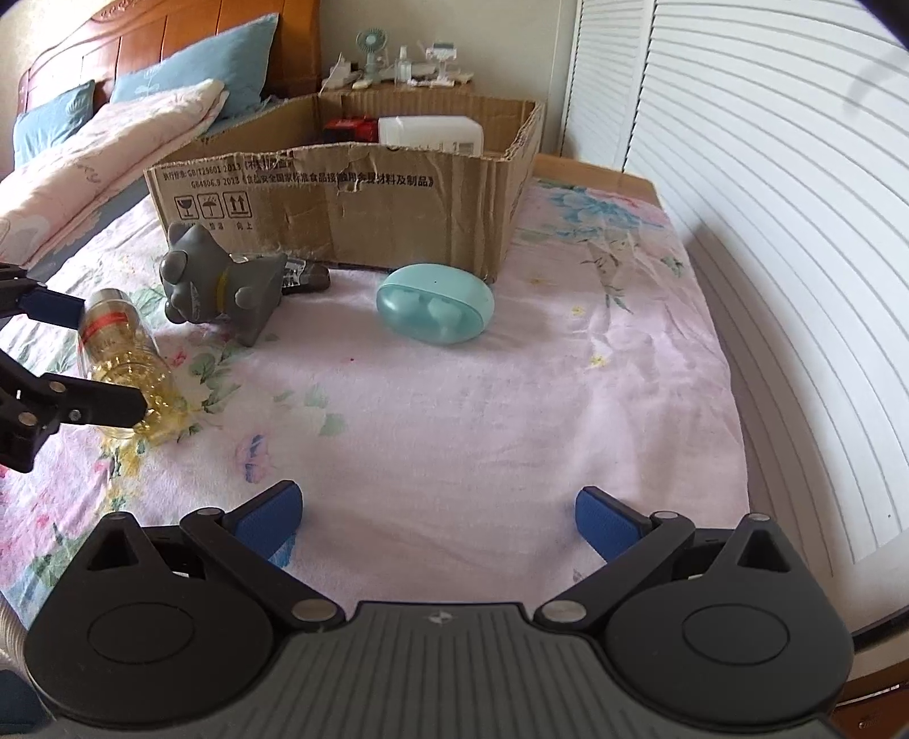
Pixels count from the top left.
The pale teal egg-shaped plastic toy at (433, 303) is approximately 2.3 in in width.
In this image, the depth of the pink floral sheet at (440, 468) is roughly 6.3 in.
